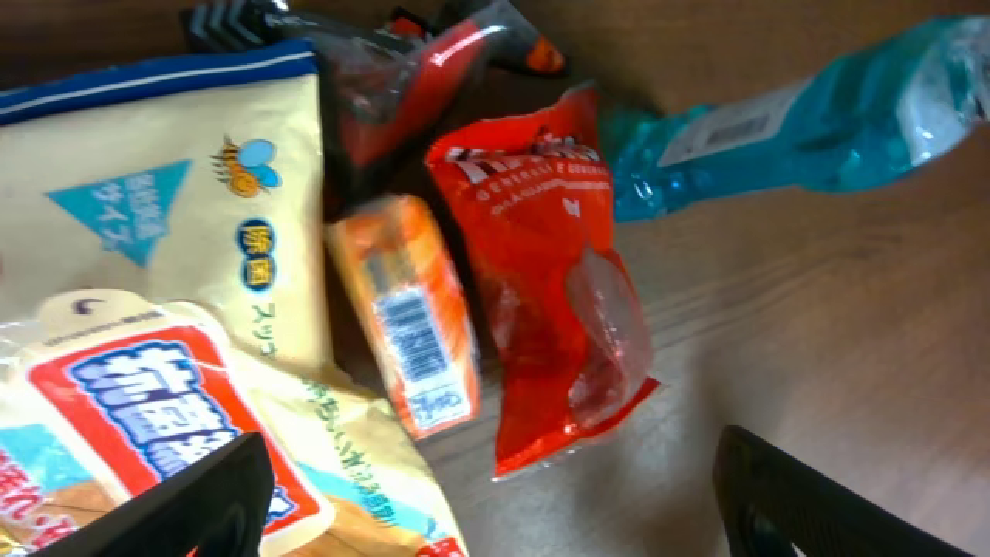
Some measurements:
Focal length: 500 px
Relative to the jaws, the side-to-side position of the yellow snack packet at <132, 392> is 9.4 cm left.
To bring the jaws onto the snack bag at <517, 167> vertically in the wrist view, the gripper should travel 2.9 cm up.
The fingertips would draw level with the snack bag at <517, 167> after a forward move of 10.9 cm.
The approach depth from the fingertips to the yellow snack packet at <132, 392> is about 3.3 cm.
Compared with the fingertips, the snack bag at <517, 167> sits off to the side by 0.8 cm right.
